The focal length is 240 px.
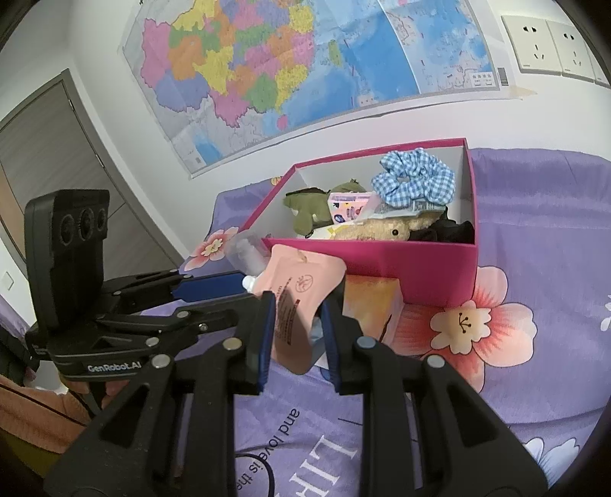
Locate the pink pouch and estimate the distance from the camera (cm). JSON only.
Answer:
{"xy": [295, 294], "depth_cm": 12.1}

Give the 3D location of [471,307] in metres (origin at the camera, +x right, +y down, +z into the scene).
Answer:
(0.169, 0.063, 0.175)

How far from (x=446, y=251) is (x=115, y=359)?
21.4 centimetres

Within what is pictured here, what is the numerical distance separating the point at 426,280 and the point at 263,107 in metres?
0.432

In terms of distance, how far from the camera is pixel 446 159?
0.239 m

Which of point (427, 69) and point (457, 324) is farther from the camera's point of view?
point (427, 69)

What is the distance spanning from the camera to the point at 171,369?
6.1 cm

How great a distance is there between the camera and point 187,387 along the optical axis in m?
0.062

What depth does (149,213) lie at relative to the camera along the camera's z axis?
4.200ft

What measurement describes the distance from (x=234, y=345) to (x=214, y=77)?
560 mm

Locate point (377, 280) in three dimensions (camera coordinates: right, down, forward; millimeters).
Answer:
(72, 34, 202)

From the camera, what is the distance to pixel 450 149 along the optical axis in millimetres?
226

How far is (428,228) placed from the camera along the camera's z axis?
0.213 metres

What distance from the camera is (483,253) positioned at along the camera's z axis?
0.675 ft

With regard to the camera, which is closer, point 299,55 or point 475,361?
point 475,361

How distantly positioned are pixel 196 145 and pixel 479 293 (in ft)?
2.462

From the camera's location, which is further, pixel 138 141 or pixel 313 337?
pixel 138 141

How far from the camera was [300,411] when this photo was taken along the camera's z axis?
18.1 centimetres
